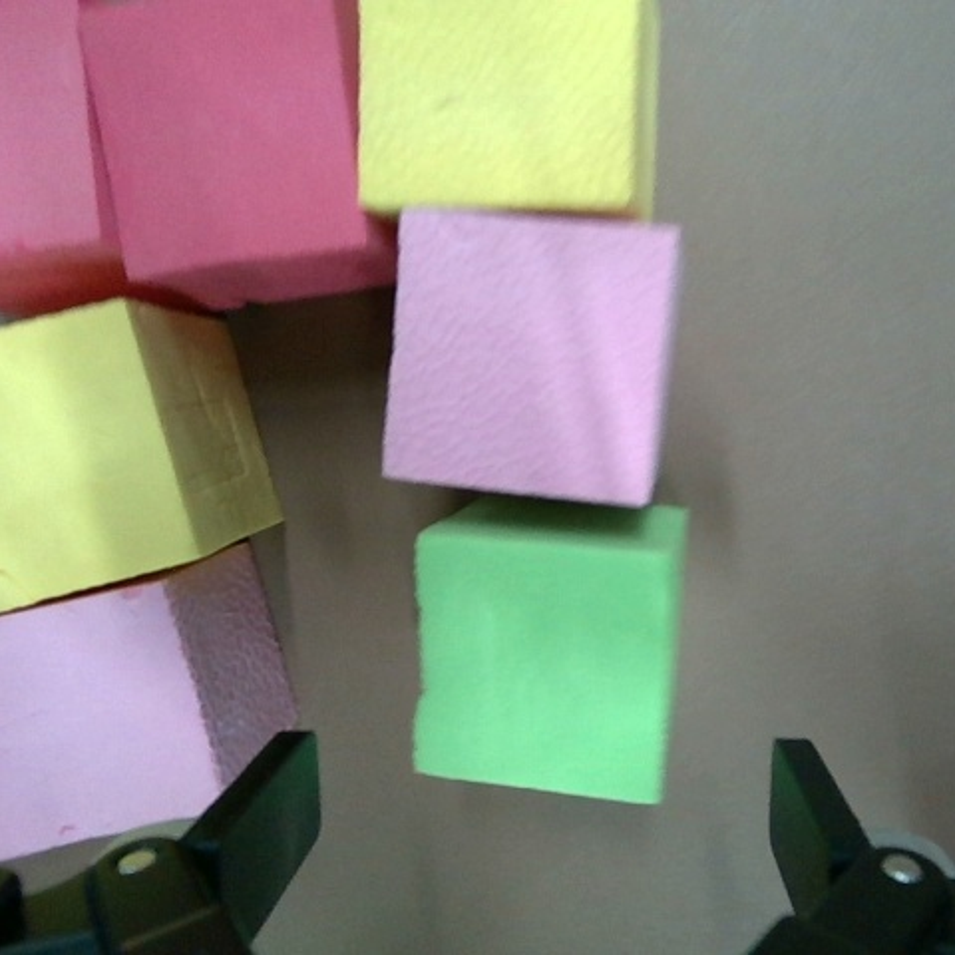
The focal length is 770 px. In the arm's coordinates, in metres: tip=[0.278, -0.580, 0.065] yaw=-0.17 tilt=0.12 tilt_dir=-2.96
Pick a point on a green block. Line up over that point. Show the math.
Green block: pixel (550, 647)
Going straight down, the gripper lands at: (553, 759)
Error right in the image: about 0.001 m
Error up in the image: about 0.026 m
Image right, in the arm's axes = (cos(yaw), sin(yaw)) = (cos(-0.17), sin(-0.17)) = (0.986, -0.169)
Image up, in the arm's axes = (-sin(yaw), cos(yaw)) = (0.169, 0.986)
Move = error right * image right + error up * image up = 0.001 * (0.986, -0.169) + 0.026 * (0.169, 0.986) = (0.005, 0.025) m
New position = tip + move = (0.278, -0.580) + (0.005, 0.025) = (0.283, -0.555) m
Length of the move = sqrt(0.005^2 + 0.025^2) = 0.025 m
Lined up before the move (within 0.02 m)? 0.025 >= 0.02, so no
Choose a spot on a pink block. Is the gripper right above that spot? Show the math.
Pink block: pixel (530, 359)
Going straight down, the gripper lands at: (553, 759)
Error right in the image: about -0.003 m
Error up in the image: about 0.089 m
Image right, in the arm's axes = (cos(yaw), sin(yaw)) = (cos(-0.17), sin(-0.17)) = (0.986, -0.169)
Image up, in the arm's axes = (-sin(yaw), cos(yaw)) = (0.169, 0.986)
Move = error right * image right + error up * image up = -0.003 * (0.986, -0.169) + 0.089 * (0.169, 0.986) = (0.012, 0.088) m
New position = tip + move = (0.278, -0.580) + (0.012, 0.088) = (0.290, -0.492) m
Length of the move = sqrt(0.012^2 + 0.088^2) = 0.089 m
Lined up (within 0.02 m)? 0.089 >= 0.02, so no
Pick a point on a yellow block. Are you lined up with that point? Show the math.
Yellow block: pixel (506, 100)
Going straight down, the gripper lands at: (553, 759)
Error right in the image: about -0.006 m
Error up in the image: about 0.141 m
Image right, in the arm's axes = (cos(yaw), sin(yaw)) = (cos(-0.17), sin(-0.17)) = (0.986, -0.169)
Image up, in the arm's axes = (-sin(yaw), cos(yaw)) = (0.169, 0.986)
Move = error right * image right + error up * image up = -0.006 * (0.986, -0.169) + 0.141 * (0.169, 0.986) = (0.018, 0.140) m
New position = tip + move = (0.278, -0.580) + (0.018, 0.140) = (0.296, -0.440) m
Length of the move = sqrt(0.018^2 + 0.140^2) = 0.141 m
Lined up (within 0.02 m)? 0.141 >= 0.02, so no
